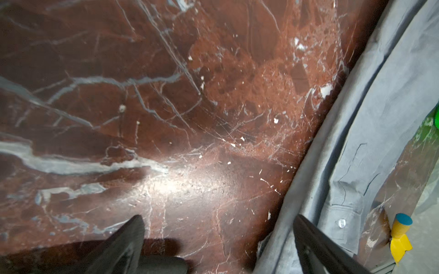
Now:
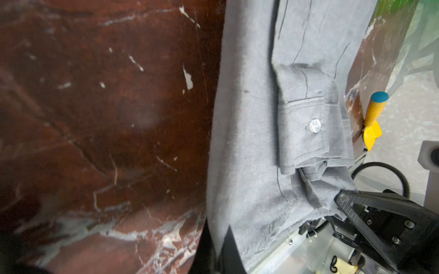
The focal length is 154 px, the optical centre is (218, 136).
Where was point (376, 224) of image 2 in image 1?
out of view
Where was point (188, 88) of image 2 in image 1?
[269, 218]
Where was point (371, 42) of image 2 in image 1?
[394, 177]
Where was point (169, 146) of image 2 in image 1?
[252, 245]
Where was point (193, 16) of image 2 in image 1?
[280, 190]
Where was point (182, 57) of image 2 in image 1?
[270, 206]
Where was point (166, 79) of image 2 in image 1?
[262, 216]
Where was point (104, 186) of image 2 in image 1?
[224, 261]
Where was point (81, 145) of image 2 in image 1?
[225, 242]
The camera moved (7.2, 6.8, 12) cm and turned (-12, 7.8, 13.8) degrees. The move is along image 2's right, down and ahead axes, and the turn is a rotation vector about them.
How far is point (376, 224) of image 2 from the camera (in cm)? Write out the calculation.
Same point in image 1: out of view, so can't triangulate
Depth by eye ~ 18.6 cm
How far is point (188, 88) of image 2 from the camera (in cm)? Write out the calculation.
Same point in image 1: (269, 218)
Lens distortion: small, but non-square pixels can throw off triangulation
Depth by eye ~ 9.8 cm
